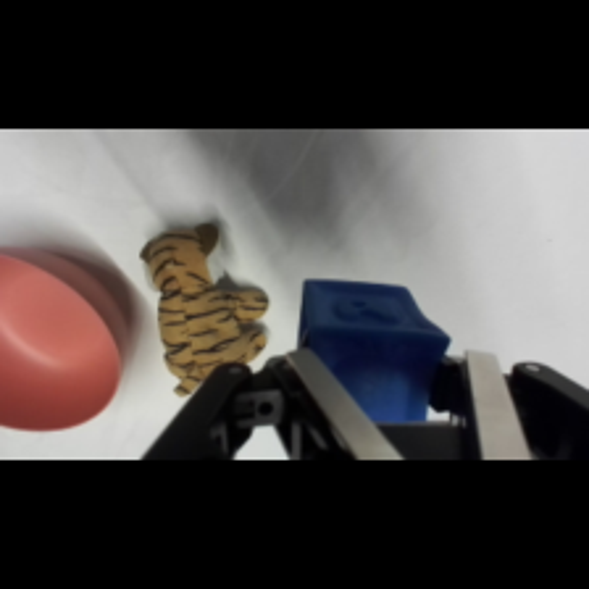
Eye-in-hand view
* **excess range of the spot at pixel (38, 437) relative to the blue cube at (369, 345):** 25.0 cm
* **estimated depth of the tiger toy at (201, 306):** 24.5 cm
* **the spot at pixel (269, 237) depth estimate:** 28.4 cm
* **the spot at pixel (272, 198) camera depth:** 27.0 cm
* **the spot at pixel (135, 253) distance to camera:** 28.6 cm
